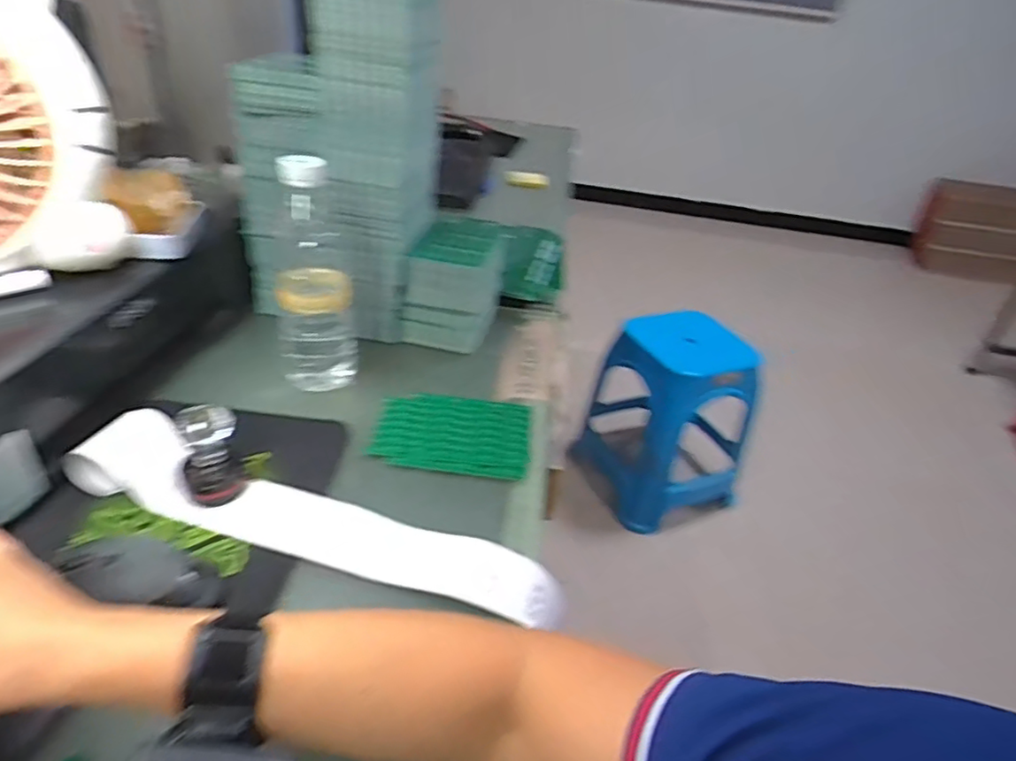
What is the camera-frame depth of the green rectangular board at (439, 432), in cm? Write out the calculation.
Edges: (374, 426), (529, 444)
Real span across the view: about 15.2 cm
Span in the image = sqrt((529 - 374)^2 + (444 - 426)^2) = 156 px
Focal length: about 610 px
Distance from the camera = focal length * real span / span in the image = 610 * 15.2 / 156 = 59.4 cm
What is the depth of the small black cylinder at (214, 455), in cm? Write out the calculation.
Edges: (202, 404), (220, 505)
Real span across the view: about 8.2 cm
Span in the image = sqrt((220 - 202)^2 + (505 - 404)^2) = 103 px
Distance from the camera = focal length * real span / span in the image = 610 * 8.2 / 103 = 48.6 cm
